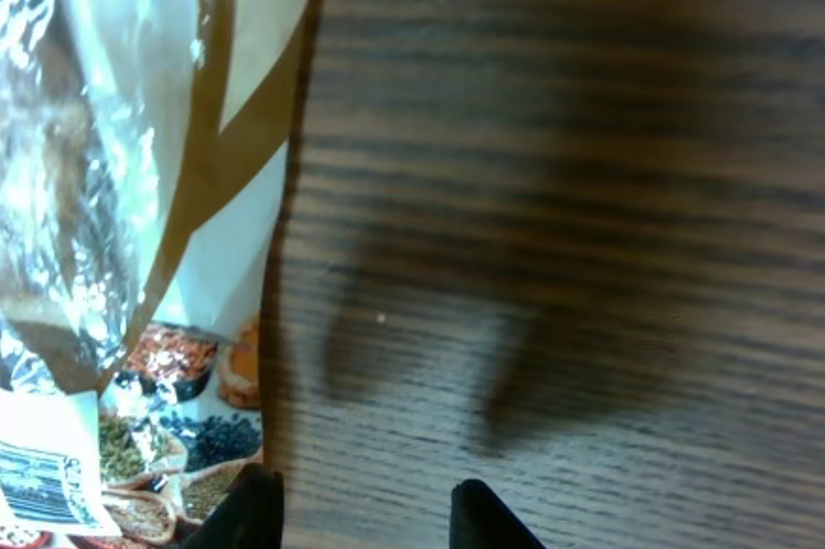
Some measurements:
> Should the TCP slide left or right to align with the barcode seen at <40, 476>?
left
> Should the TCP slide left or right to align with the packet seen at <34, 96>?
left
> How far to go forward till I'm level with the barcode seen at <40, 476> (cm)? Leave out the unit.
1.6
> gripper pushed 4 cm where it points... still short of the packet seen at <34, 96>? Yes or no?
No
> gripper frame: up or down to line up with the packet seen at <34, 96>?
up
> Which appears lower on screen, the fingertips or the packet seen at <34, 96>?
The fingertips
